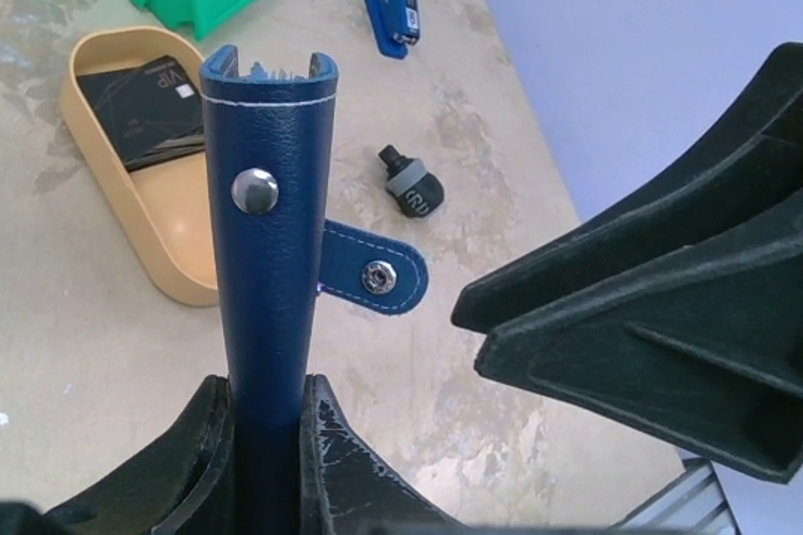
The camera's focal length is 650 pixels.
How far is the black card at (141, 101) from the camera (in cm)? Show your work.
Actual span ≈ 6.5 cm
Edges: (132, 69), (160, 161)
Apparent span = √((160 − 132)² + (161 − 69)²) = 96 px
Depth = focal length × actual span / apparent span = 650 × 6.5 / 96 = 44.0 cm
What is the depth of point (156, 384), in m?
0.399
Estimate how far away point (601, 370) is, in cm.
15.9
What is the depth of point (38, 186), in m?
0.400
